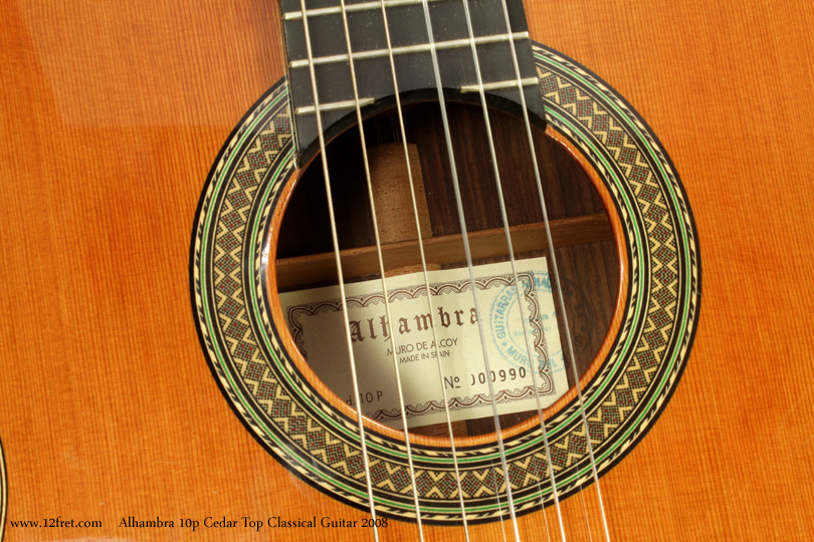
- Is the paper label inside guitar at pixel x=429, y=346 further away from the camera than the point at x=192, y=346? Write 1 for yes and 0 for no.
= 1
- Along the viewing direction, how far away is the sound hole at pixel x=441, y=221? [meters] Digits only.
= 0.275
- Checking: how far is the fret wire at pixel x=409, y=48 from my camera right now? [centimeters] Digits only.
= 21.7
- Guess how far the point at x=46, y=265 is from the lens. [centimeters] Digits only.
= 20.8
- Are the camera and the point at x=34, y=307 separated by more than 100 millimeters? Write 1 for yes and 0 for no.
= 1
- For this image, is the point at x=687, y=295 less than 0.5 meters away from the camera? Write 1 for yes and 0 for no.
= 1
